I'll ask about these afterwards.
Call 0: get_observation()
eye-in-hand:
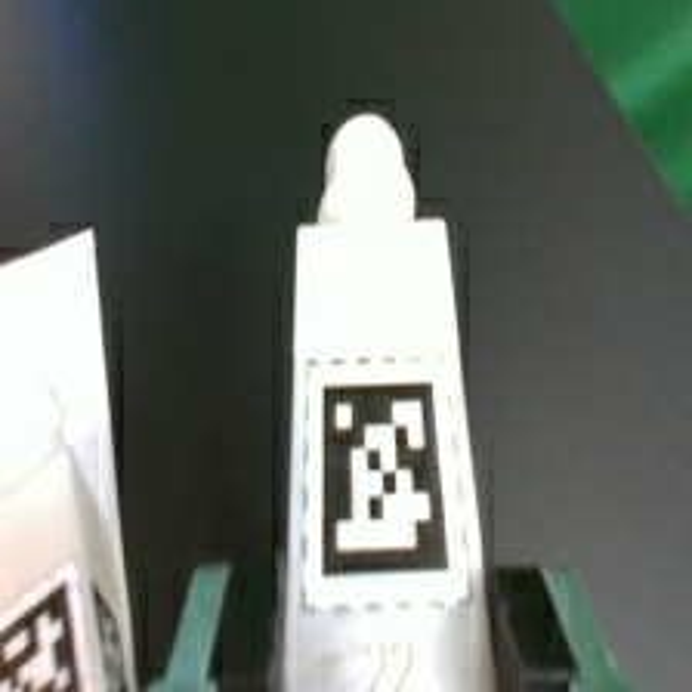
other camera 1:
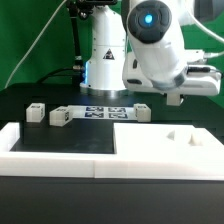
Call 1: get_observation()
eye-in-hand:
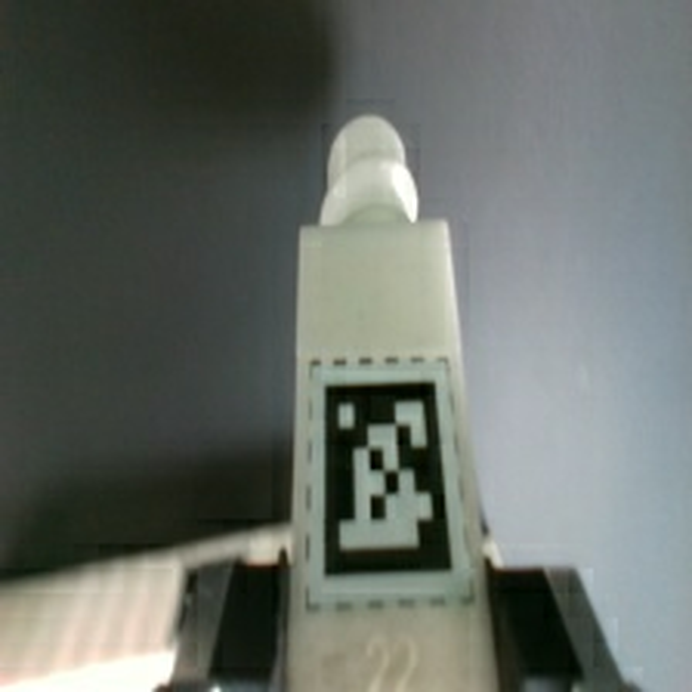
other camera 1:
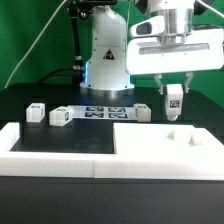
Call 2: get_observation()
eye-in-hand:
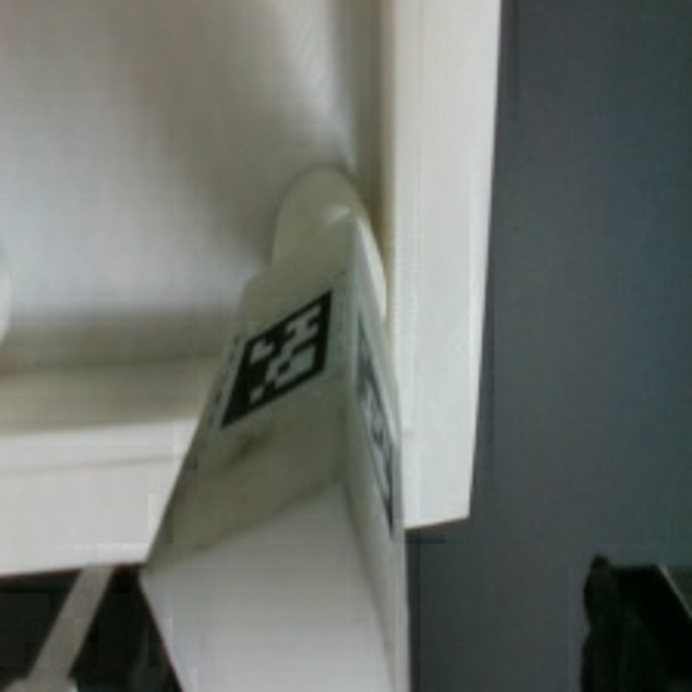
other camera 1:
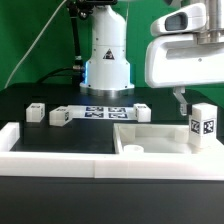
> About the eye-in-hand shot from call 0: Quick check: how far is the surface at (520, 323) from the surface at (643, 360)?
Approximately 4.8 cm.
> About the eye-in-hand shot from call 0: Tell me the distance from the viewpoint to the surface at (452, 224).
The surface at (452, 224) sits about 21.3 cm away.
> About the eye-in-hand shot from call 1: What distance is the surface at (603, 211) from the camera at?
I'd say 16.5 cm.
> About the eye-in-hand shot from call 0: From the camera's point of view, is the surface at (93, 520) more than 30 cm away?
no
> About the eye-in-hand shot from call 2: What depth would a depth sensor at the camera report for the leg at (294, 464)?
The camera is 7.9 cm from the leg at (294, 464).
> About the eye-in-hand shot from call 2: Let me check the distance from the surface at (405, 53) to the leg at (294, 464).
7.3 cm
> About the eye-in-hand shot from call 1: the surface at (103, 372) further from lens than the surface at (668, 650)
no
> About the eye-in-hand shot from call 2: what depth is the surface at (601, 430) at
That's 19.6 cm.
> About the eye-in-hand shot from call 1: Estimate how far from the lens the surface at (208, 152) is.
Around 14.5 cm.
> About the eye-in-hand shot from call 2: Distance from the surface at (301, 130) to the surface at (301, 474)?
Roughly 9.0 cm in a straight line.
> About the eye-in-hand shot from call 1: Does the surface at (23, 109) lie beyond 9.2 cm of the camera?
yes
